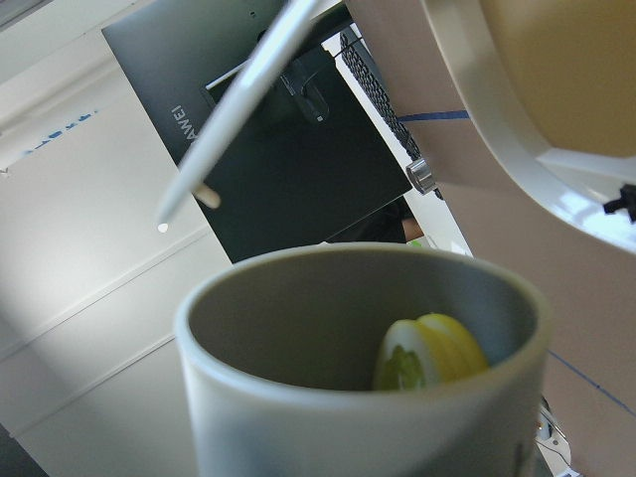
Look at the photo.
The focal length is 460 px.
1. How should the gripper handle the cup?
Grip it gently by the sides and keep it upright so nothing falls out.
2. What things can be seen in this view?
Cup, yellow item, monitor, white wall, table, gripper parts
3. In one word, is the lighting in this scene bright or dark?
Bright
4. How far apart are the yellow lemon @ <431, 350> and the cup @ <297, 416> in real space, point to point in centimetres? Round it. Reply in plain English.
The distance of the yellow lemon @ <431, 350> from the cup @ <297, 416> is about 5cm.
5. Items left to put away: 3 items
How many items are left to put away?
3 items
